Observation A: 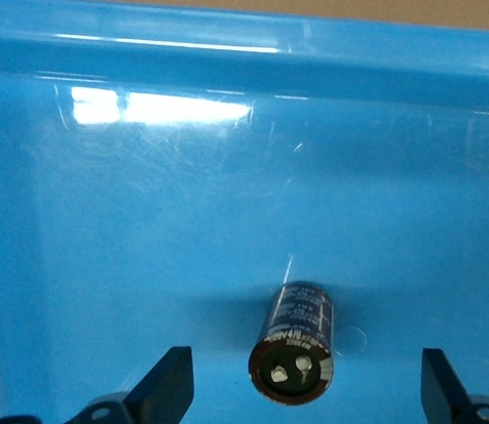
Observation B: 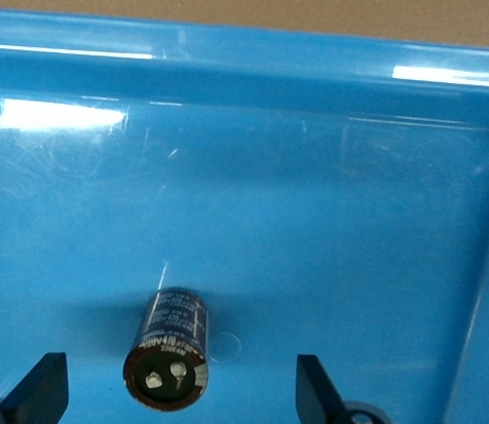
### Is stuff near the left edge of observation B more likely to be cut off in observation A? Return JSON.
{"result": "no"}

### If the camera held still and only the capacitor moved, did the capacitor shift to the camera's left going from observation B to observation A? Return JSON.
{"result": "no"}

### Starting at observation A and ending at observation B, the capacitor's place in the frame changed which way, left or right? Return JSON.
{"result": "left"}

